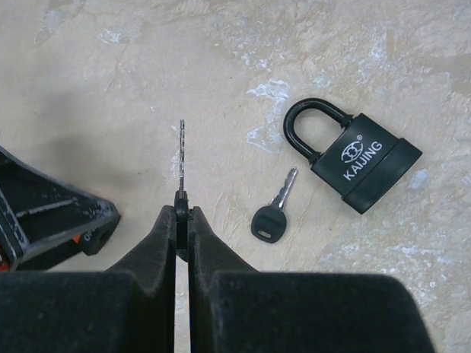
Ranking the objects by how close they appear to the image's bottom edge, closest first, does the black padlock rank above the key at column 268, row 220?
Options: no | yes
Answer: no
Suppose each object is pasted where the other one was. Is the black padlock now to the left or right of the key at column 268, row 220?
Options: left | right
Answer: left
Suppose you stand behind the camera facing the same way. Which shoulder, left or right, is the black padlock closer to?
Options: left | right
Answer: right
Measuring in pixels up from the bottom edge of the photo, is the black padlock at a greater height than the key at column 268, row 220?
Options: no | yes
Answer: yes
